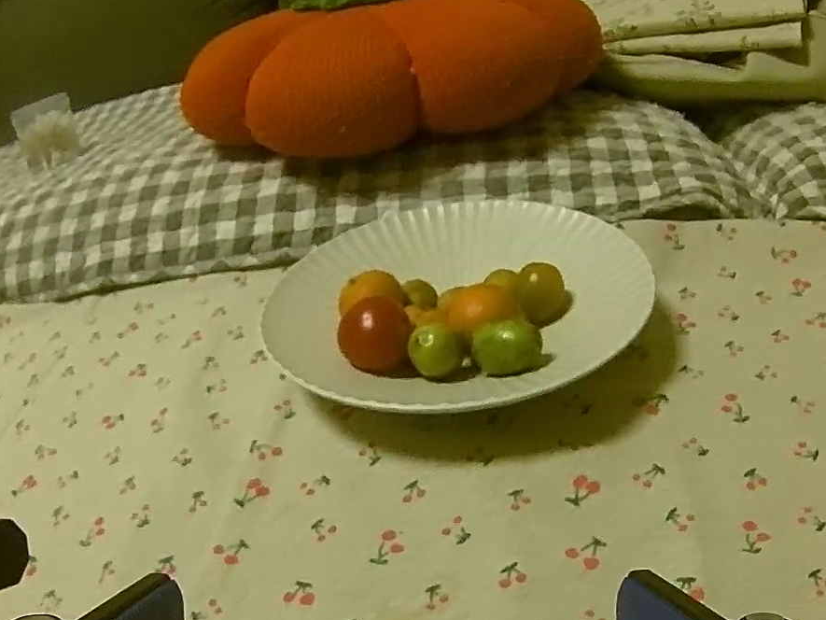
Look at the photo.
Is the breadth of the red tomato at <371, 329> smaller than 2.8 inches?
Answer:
Yep.
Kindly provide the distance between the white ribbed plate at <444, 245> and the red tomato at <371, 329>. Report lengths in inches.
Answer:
4.9 inches.
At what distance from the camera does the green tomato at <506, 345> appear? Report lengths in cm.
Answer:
32.2 centimeters.
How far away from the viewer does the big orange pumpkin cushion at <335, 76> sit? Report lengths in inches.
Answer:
17.5 inches.
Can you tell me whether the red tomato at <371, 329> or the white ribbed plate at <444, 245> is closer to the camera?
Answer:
The red tomato.
